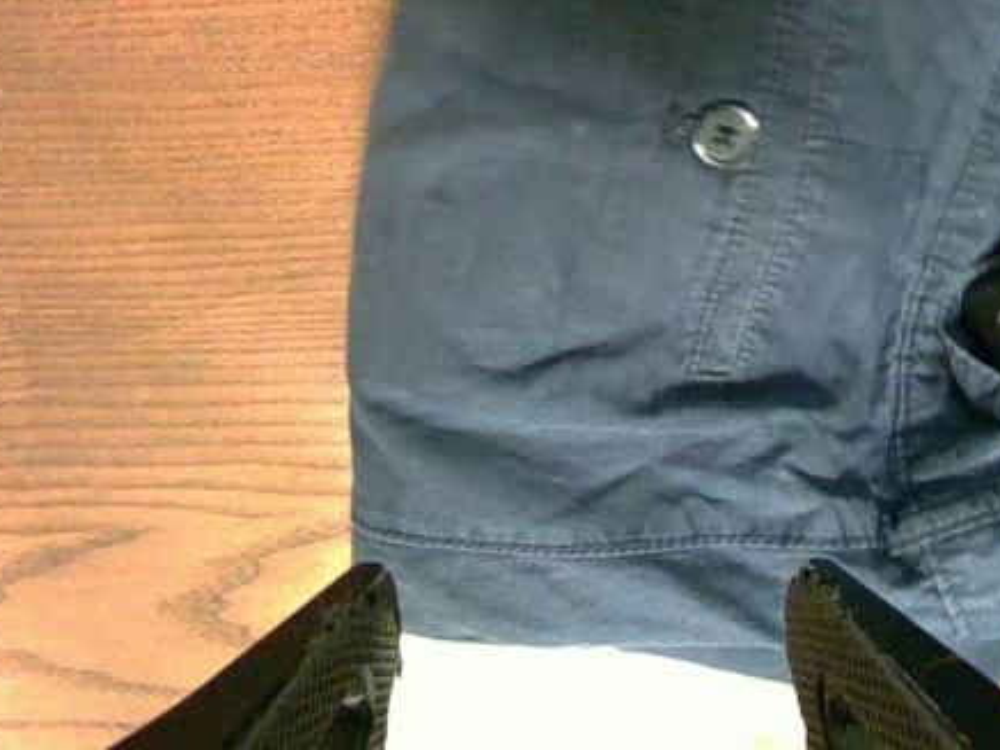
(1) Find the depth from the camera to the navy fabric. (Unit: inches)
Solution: It's roughly 9.5 inches from the lens.
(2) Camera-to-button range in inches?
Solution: 8.6 inches from the camera.
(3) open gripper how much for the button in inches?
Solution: 0.7 inches wide.
